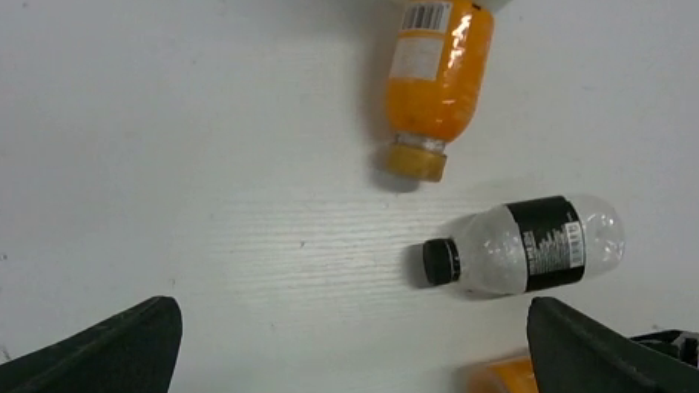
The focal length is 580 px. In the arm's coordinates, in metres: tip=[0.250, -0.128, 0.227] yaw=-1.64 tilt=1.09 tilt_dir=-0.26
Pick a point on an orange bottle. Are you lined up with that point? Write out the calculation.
Orange bottle: at (441, 51)
Going straight down, the gripper lands at: (242, 330)
Offset right in the image ≈ 0.109 m
Offset up in the image ≈ 0.172 m
Image right, in the arm's axes = (cos(yaw), sin(yaw)) = (cos(-1.64), sin(-1.64)) = (-0.069, -0.998)
Image up, in the arm's axes = (-sin(yaw), cos(yaw)) = (0.998, -0.069)
Move = offset right * image right + offset up * image up = 0.109 * (-0.069, -0.998) + 0.172 * (0.998, -0.069) = (0.164, -0.121) m
Goal = tip + move = (0.250, -0.128) + (0.164, -0.121) = (0.414, -0.249) m
Distance to move = sqrt(0.164^2 + (-0.121)^2) = 0.204 m
Lined up (within 0.02 m)? 0.204 >= 0.02, so no
